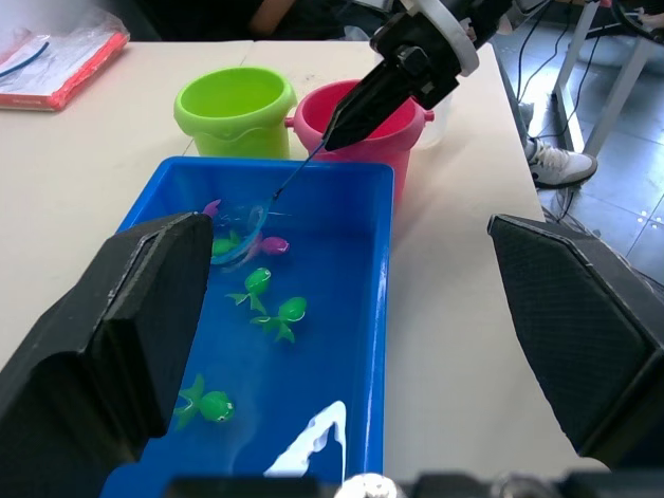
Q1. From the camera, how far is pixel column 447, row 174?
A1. 17.4 inches.

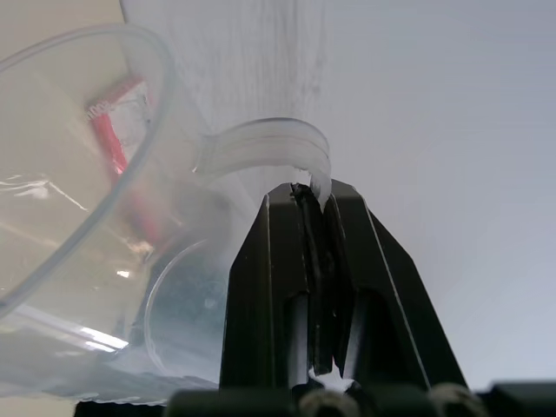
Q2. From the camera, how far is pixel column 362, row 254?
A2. 2.5 inches.

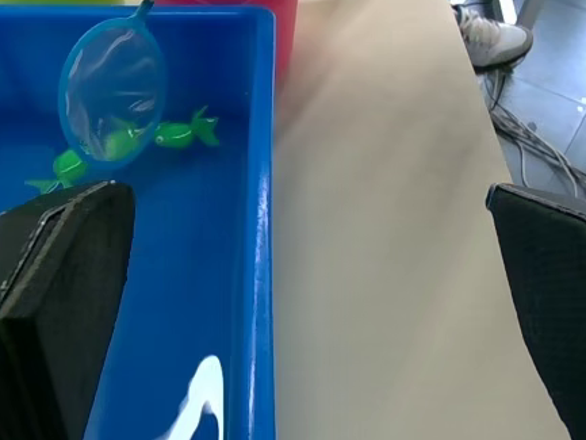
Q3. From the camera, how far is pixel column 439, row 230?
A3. 11.9 inches.

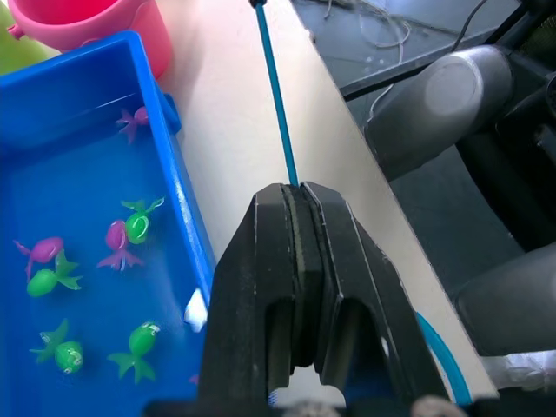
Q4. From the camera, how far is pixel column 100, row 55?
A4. 9.9 inches.

